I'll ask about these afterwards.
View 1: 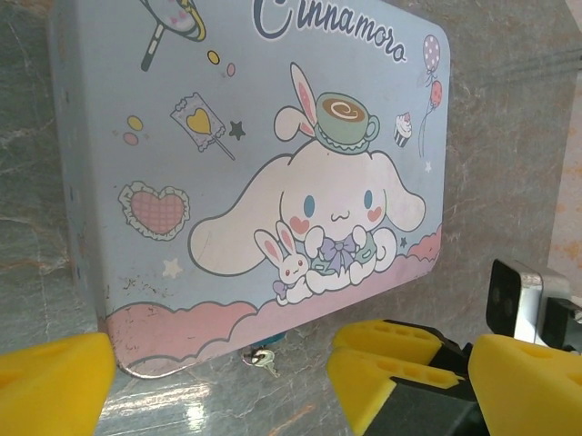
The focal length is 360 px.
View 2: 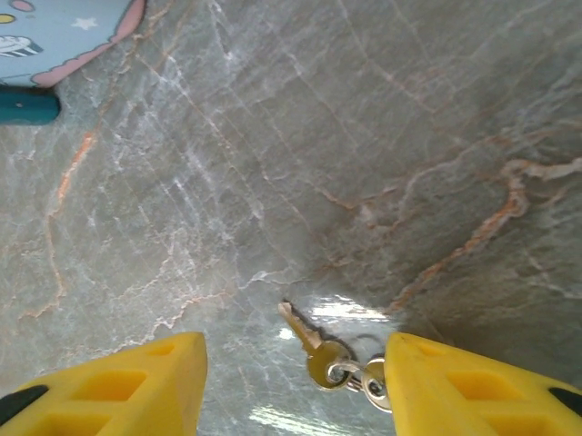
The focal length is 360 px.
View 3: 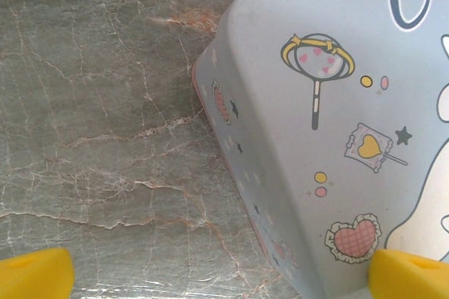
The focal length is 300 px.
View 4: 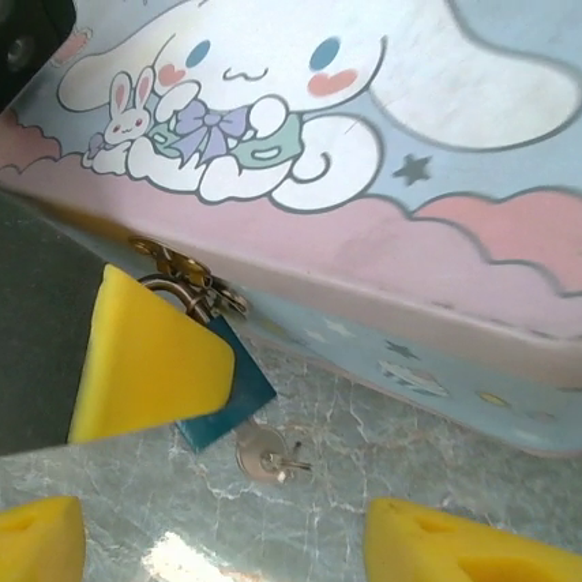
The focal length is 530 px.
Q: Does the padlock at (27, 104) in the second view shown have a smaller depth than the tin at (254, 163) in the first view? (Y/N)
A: N
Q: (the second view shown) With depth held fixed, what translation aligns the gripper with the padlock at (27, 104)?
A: left 11.1 centimeters; up 5.0 centimeters
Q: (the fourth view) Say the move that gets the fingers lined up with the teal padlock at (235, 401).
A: right 0.2 centimeters; up 0.0 centimeters
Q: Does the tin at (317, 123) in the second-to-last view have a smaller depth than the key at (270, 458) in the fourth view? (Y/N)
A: Y
